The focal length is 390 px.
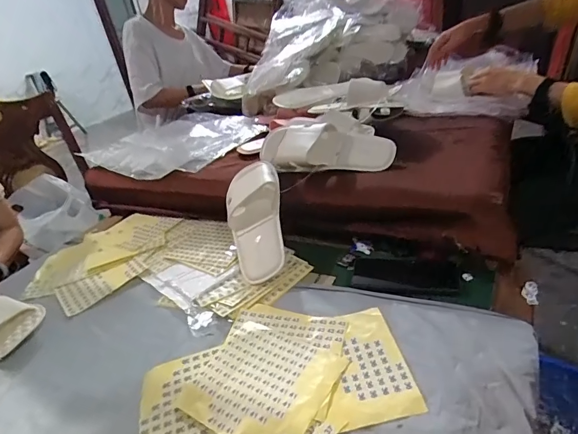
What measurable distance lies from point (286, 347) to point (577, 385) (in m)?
0.75

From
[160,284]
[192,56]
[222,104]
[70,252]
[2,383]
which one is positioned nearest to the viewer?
[2,383]

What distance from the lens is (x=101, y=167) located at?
3.309 feet

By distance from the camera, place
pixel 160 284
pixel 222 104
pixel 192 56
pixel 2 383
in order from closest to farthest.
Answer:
pixel 2 383 < pixel 160 284 < pixel 222 104 < pixel 192 56

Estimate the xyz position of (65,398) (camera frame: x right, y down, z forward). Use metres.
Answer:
(-0.310, 0.252, 0.544)

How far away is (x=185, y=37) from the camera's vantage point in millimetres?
1536

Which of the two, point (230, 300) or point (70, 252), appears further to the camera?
point (70, 252)

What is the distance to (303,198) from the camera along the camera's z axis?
2.355 ft

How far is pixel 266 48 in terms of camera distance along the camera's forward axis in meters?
1.39

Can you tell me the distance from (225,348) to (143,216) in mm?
524

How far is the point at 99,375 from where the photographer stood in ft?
1.88

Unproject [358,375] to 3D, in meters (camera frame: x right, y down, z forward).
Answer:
(0.087, 0.197, 0.488)

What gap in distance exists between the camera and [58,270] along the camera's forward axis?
2.731 ft

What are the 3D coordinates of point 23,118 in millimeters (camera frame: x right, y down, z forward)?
(-908, -337, 1338)

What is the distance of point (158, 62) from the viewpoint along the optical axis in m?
1.47

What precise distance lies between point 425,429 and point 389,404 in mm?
45

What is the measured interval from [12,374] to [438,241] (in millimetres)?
692

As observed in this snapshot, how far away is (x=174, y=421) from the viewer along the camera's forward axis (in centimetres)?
47.3

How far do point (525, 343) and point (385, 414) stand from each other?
0.21 meters

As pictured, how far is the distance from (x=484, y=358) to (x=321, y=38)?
111.4 centimetres

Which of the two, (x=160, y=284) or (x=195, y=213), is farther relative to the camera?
(x=195, y=213)

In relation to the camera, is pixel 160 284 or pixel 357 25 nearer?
pixel 160 284

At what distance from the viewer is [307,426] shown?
17.23 inches
